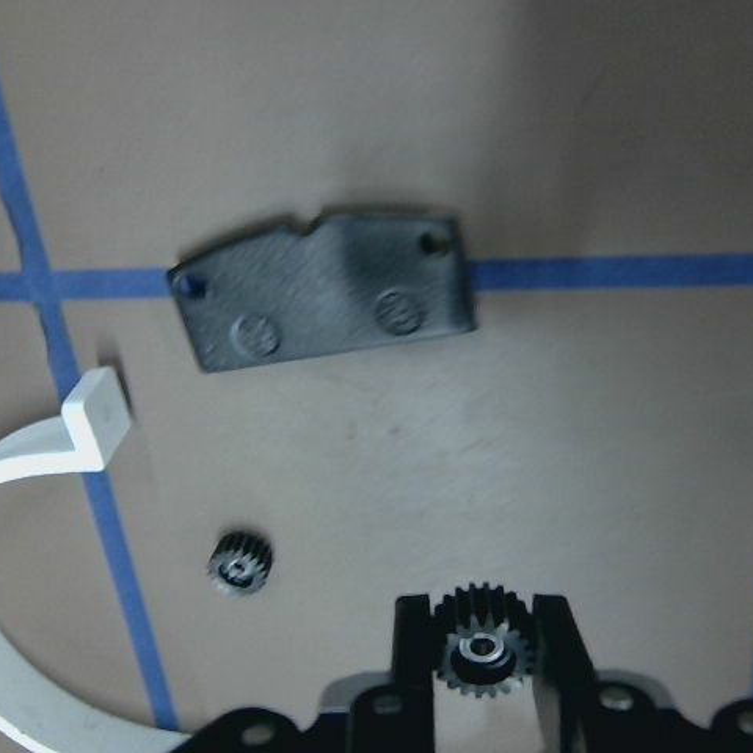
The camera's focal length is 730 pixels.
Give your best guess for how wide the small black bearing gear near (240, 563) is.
Approximately 2.1 centimeters.
